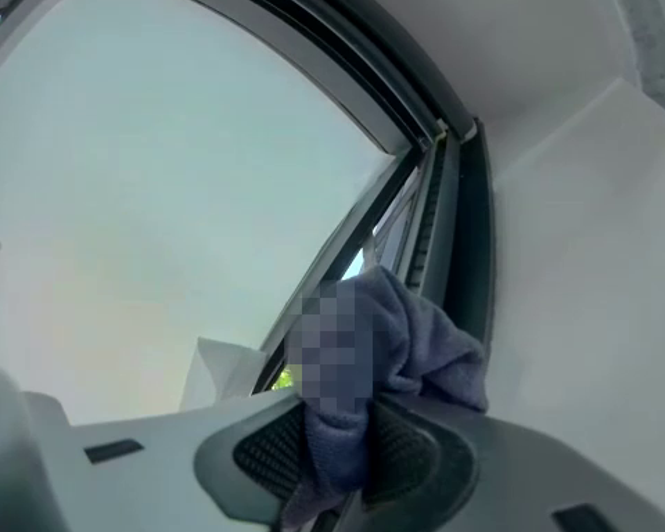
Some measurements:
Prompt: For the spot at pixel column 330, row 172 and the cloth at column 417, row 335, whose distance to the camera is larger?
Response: spot at pixel column 330, row 172

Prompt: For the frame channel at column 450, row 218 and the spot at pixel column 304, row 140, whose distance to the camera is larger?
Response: spot at pixel column 304, row 140

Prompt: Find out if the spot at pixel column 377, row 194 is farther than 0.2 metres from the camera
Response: Yes

